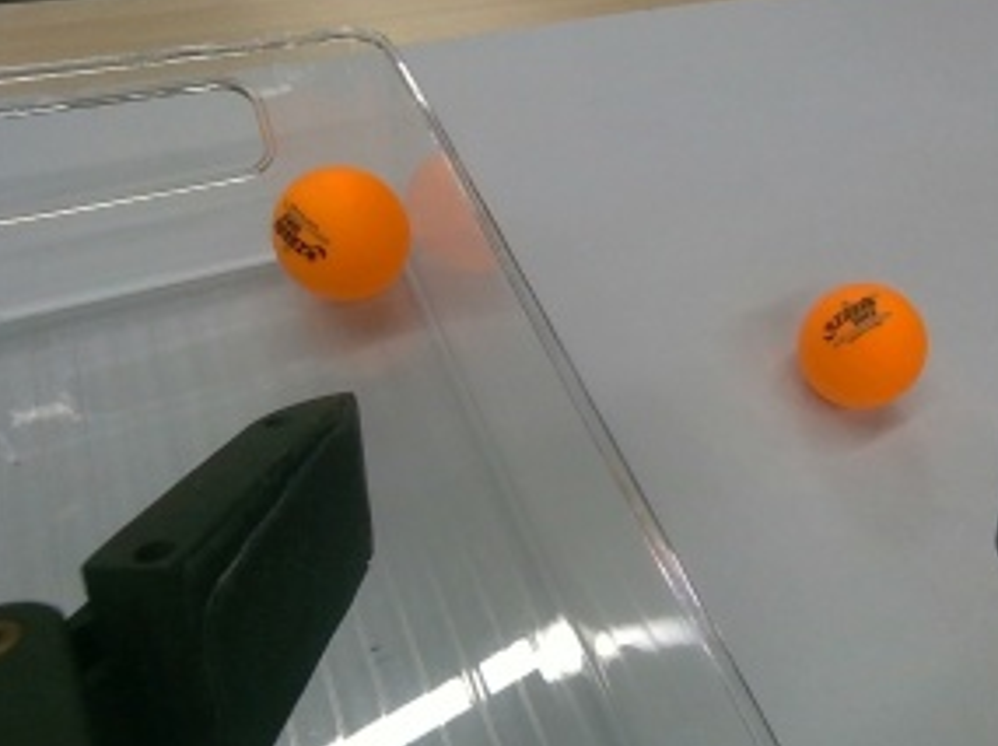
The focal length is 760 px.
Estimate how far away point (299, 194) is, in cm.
21.4
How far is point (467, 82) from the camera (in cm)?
32.3
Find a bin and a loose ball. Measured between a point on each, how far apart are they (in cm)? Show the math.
Bin: at (124, 390), depth ≈ 22.0 cm
Loose ball: at (863, 344), depth ≈ 22.8 cm
Offset across the image ≈ 21.8 cm
Depth offset = 22.8 - 22.0 = 0.8 cm
Distance = √(offset across the image² + depth offset²) = √(21.8² + 0.8²) = 21.8 cm
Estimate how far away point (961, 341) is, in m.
0.282
